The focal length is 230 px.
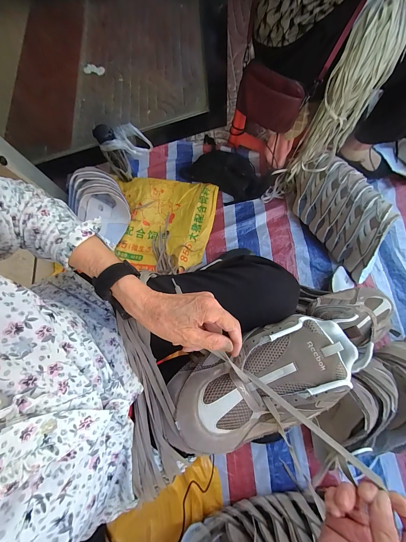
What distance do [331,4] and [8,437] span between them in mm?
885

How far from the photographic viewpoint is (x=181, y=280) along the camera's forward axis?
0.379 m

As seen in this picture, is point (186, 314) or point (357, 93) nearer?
point (186, 314)

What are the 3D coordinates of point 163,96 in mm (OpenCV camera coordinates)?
(-181, -807, 1065)

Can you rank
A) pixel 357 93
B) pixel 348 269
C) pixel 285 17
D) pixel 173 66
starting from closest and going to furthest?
pixel 285 17
pixel 357 93
pixel 348 269
pixel 173 66

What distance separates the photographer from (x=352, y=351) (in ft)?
1.124

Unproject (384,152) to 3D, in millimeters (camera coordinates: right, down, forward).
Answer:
(721, -472, 912)

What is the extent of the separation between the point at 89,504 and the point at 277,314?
305 mm

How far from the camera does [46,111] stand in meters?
0.852

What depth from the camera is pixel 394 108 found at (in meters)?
0.681

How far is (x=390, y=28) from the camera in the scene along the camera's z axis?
0.508m

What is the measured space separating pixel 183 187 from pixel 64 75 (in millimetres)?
570

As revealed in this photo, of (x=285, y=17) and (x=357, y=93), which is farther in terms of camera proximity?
(x=357, y=93)

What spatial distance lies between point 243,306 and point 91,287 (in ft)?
0.811

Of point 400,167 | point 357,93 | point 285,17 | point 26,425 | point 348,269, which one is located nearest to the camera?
point 26,425

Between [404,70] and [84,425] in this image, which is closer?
[84,425]

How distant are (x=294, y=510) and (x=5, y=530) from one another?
0.719 metres

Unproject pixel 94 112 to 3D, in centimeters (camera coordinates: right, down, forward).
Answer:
(-51.2, -74.8, 108.6)

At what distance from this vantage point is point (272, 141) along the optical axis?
2.712 feet

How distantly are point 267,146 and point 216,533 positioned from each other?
1.176 m

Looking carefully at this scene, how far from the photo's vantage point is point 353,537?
0.230 m

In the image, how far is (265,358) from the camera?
313 mm

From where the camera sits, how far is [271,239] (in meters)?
0.850
